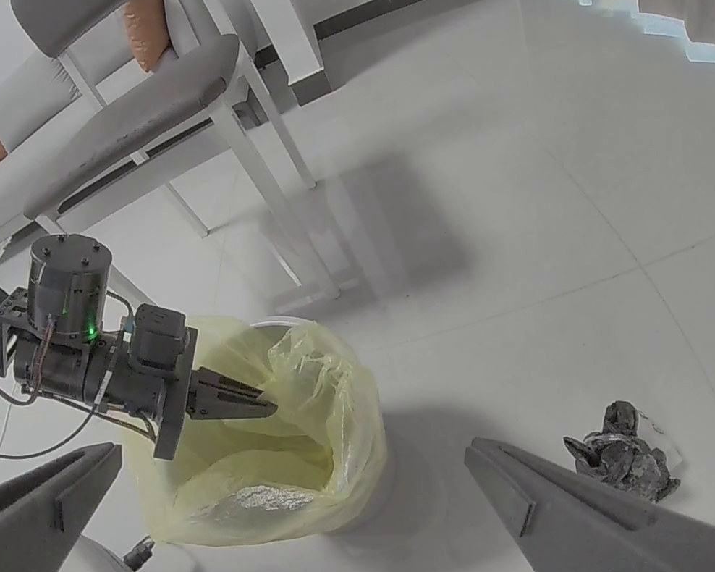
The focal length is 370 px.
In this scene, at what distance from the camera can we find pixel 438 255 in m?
0.679

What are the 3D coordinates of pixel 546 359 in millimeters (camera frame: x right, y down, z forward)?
(266, 103, 509)

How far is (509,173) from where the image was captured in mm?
741

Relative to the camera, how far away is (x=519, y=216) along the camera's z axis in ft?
2.191

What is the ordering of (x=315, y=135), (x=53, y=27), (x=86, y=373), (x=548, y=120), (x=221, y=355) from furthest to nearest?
(x=315, y=135), (x=548, y=120), (x=53, y=27), (x=221, y=355), (x=86, y=373)

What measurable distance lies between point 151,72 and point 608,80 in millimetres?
1389

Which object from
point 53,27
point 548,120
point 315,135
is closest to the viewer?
point 53,27

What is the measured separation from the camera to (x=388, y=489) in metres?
0.466

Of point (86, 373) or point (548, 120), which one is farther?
point (548, 120)

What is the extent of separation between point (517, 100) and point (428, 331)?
0.680 metres

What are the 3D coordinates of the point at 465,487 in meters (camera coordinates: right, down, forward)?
(0.145, 0.258, 0.455)

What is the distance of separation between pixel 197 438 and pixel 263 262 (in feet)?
1.740

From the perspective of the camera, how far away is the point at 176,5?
0.891m

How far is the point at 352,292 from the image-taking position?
69.8 centimetres

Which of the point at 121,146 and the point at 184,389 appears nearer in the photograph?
the point at 184,389

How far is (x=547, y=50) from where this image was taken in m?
0.981

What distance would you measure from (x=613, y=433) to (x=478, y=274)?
356mm

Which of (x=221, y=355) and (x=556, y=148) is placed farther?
(x=556, y=148)

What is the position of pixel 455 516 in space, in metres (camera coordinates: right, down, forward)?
(0.132, 0.289, 0.436)

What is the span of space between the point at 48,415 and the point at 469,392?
987 mm

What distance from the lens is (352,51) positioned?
4.802 feet

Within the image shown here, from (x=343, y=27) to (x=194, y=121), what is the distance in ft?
5.515

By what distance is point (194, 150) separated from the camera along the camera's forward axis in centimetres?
43.5
